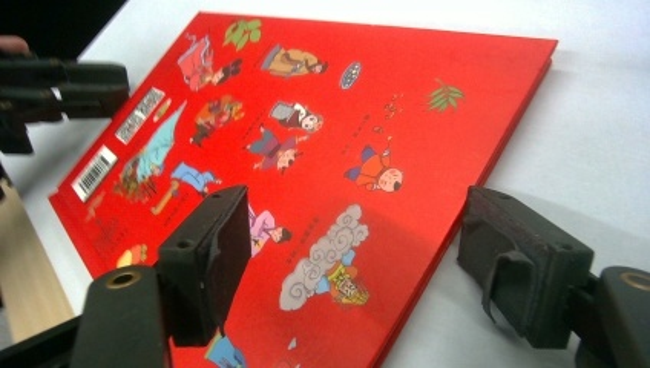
pixel x=402, y=62 distance from the red book near x=330, y=85 (cm) ... 3.3
pixel x=466, y=241/the red book near x=330, y=85 farther from lens ... red book near x=330, y=85
distant one of pixel x=500, y=223, pixel x=402, y=62 ... pixel x=402, y=62
pixel x=436, y=216 depth value (cm) ... 10.5
pixel x=359, y=296 distance to camera (cm) ... 10.5
pixel x=304, y=243 z distance from camera (cm) ... 12.2
pixel x=437, y=301 observed depth (cm) ... 10.3
